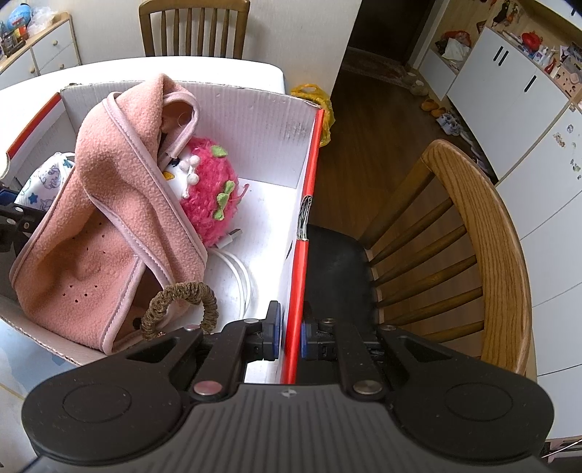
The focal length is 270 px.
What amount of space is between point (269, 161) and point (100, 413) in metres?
0.237

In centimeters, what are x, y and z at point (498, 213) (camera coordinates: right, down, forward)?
(29.4, -4.1, 30.4)

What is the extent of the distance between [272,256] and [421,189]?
0.324 m

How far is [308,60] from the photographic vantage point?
0.985 m

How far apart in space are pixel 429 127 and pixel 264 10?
1.547 metres

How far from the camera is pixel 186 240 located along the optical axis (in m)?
0.163

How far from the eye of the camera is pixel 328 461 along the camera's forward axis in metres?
0.033

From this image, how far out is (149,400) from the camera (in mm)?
44

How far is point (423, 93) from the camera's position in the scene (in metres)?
1.981

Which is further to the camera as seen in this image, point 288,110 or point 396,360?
point 288,110

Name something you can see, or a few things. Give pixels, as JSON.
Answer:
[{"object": "pink fleece", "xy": [109, 218]}]

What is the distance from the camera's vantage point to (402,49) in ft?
6.807

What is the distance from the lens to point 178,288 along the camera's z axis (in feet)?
0.514

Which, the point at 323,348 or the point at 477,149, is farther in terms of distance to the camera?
the point at 477,149

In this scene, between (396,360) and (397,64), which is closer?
(396,360)

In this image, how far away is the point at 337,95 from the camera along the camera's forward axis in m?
1.715

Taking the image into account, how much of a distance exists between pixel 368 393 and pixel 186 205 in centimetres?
15.1

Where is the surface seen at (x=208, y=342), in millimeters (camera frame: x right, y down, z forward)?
(-28, 33, 81)
